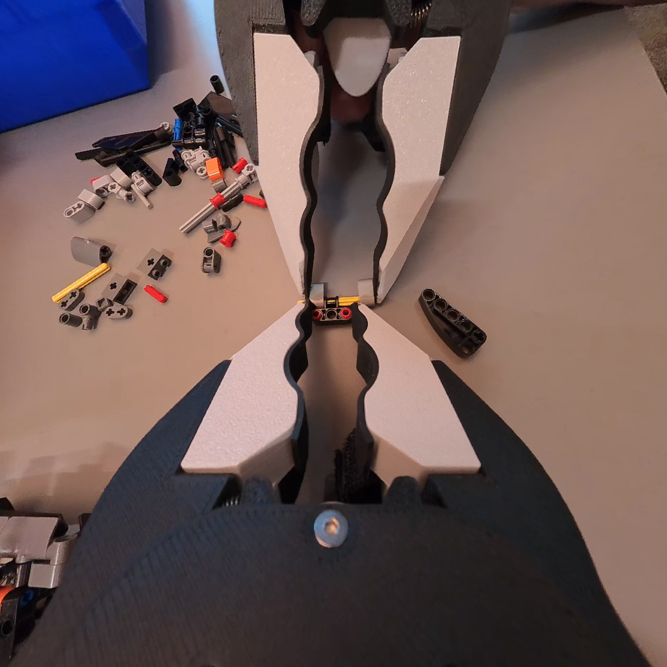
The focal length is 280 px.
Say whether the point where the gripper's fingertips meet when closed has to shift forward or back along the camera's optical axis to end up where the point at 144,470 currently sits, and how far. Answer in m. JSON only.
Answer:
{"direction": "back", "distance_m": 0.090}

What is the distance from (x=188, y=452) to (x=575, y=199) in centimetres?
21.9

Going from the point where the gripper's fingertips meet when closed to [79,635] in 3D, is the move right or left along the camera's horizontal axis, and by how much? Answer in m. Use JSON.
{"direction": "left", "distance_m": 0.035}

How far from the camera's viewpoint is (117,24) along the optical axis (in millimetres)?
179

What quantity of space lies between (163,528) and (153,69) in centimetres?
32.3

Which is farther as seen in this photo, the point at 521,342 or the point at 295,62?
the point at 521,342

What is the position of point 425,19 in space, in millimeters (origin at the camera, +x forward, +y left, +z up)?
(94, -31, 105)

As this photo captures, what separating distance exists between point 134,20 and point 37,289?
7.31 inches

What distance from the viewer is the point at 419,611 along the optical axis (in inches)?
1.59

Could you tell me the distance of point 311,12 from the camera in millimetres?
93

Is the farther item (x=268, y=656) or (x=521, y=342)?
(x=521, y=342)

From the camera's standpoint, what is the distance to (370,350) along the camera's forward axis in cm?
9.9

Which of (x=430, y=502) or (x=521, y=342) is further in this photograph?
(x=521, y=342)

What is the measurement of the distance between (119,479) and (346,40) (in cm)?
16.1

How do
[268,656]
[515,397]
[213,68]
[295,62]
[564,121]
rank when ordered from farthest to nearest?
[213,68]
[564,121]
[515,397]
[295,62]
[268,656]

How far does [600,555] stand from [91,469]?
9.71 inches

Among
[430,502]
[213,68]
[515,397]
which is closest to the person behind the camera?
[430,502]

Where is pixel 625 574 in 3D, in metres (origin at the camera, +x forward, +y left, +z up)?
(0.115, -0.120, -0.099)

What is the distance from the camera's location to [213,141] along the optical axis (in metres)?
0.193

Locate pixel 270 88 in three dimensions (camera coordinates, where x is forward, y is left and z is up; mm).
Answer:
(105, 23, 92)

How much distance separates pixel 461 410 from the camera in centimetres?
7.6

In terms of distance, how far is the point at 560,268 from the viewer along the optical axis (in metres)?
0.149

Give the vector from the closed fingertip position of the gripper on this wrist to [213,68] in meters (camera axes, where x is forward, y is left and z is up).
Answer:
(0.066, 0.094, 0.191)

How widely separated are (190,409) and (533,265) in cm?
17.5

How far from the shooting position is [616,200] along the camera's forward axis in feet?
0.507

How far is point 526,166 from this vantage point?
166 millimetres

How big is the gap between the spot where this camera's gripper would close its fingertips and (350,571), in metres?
0.120
